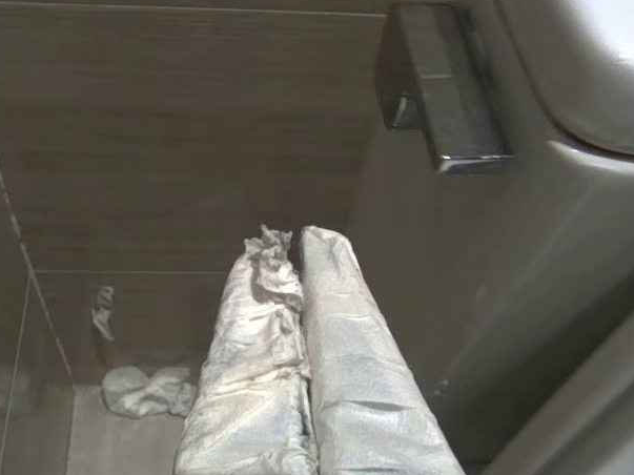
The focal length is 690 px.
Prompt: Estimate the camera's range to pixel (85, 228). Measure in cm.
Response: 64.0

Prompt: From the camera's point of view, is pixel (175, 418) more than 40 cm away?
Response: yep

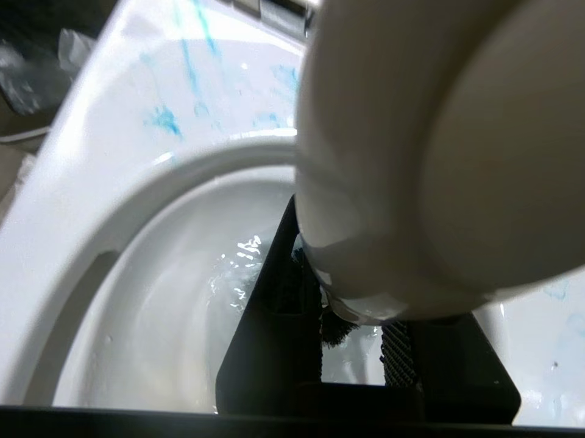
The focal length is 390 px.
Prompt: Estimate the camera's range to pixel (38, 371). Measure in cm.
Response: 26.2

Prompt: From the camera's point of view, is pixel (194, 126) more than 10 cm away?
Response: yep

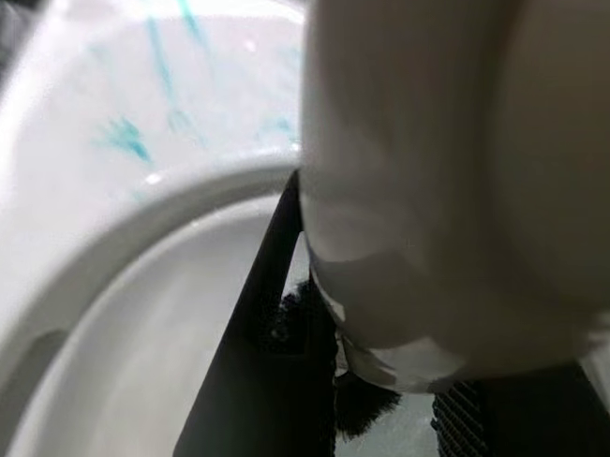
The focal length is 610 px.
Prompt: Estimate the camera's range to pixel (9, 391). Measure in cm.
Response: 27.8

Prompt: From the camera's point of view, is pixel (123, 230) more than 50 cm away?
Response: nope

